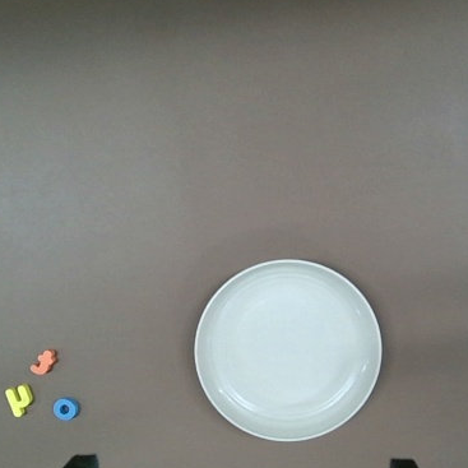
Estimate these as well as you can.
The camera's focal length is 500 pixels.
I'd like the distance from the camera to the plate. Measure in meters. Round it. 0.54 m
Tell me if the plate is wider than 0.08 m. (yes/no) yes
